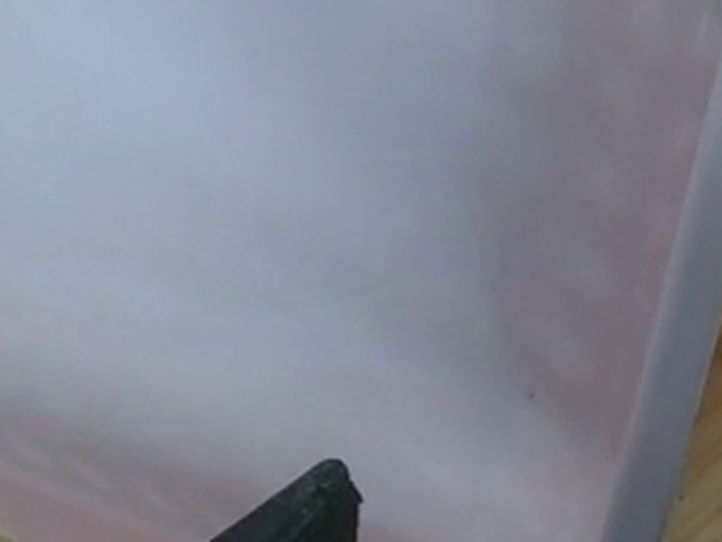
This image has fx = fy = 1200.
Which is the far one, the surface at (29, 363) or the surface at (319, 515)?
I think the surface at (29, 363).
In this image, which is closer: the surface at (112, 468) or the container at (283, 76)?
The container at (283, 76) is nearer.
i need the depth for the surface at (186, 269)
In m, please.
It's about 0.23 m away.
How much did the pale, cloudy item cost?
Can't tell from the photo.
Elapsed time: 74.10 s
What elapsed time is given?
The elapsed time given is 74.10 s.
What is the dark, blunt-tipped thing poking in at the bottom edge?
It looks like the tip of a gripper finger.
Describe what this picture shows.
A close, blurry view of a pale, cloudy plastic-looking surface with a raised rim on the right, a dark gripper tip at the bottom and a bit of wood-coloured surface at the right edge.
